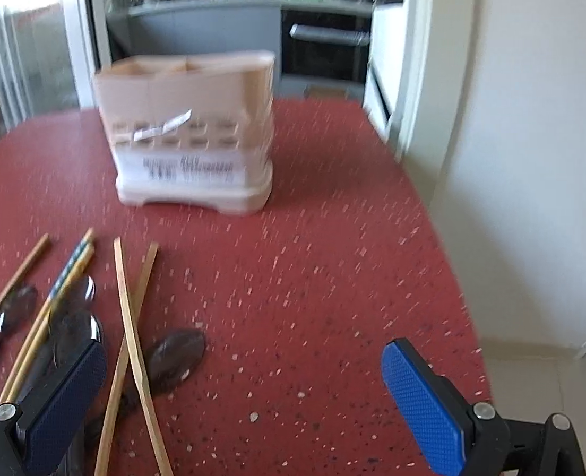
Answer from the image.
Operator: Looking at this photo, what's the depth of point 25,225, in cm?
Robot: 25.6 centimetres or so.
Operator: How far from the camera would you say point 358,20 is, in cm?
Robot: Depth: 152.9 centimetres.
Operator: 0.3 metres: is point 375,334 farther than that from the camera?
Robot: No
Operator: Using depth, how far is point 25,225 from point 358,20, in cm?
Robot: About 188.4 centimetres.
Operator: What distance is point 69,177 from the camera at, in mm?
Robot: The depth is 329 millimetres.
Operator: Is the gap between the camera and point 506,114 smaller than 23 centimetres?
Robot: No
